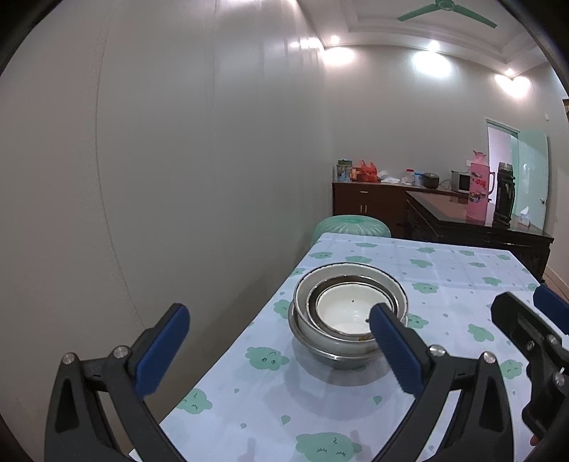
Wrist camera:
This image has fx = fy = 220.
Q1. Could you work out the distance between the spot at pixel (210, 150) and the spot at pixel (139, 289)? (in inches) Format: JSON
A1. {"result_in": 17.1}

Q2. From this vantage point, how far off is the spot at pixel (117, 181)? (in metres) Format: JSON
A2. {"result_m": 0.332}

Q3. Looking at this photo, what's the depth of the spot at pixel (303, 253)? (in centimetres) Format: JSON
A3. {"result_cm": 161.4}

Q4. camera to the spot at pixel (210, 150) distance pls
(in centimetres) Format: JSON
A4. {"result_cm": 58.9}

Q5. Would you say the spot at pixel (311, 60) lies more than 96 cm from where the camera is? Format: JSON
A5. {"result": true}

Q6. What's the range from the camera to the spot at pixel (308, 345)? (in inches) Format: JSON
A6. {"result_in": 9.4}

